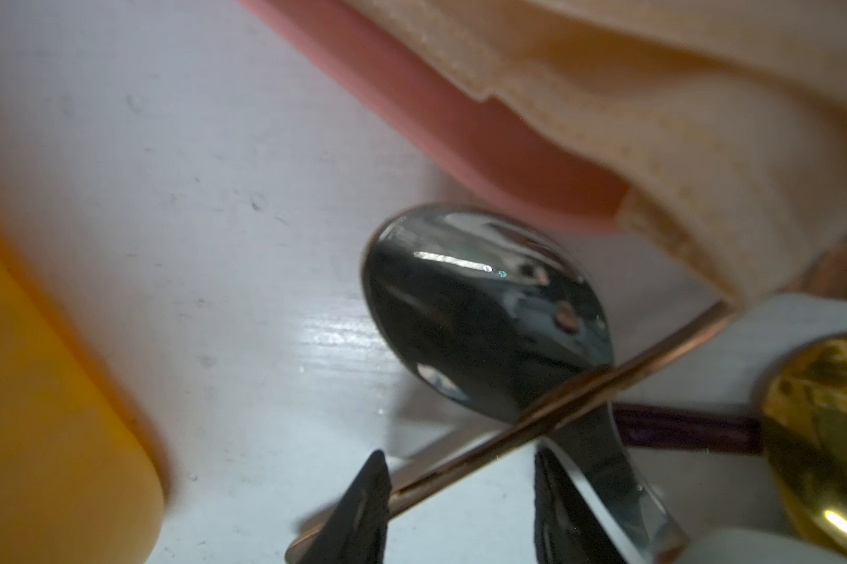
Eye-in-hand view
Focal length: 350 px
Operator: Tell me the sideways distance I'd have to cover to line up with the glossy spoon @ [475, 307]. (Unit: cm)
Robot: right 0.4cm
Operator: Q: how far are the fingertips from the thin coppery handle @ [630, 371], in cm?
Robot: 5.2cm
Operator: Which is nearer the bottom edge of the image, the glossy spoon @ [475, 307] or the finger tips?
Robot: the finger tips
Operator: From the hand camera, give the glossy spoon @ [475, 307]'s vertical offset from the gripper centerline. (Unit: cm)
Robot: up 4.7cm
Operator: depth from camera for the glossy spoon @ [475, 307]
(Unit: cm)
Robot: 7.6cm
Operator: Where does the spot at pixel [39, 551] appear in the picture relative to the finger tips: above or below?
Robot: below
